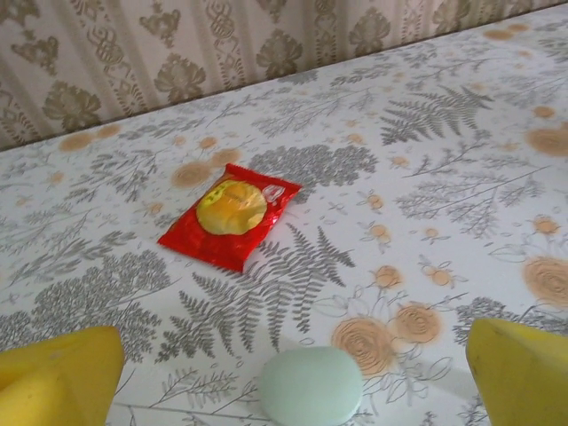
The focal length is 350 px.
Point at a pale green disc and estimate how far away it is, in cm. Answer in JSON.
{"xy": [310, 386], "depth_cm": 18.8}
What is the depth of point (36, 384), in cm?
6.7
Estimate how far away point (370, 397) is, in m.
0.206
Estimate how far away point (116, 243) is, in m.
0.308
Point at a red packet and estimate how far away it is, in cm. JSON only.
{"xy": [231, 213], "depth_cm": 29.4}
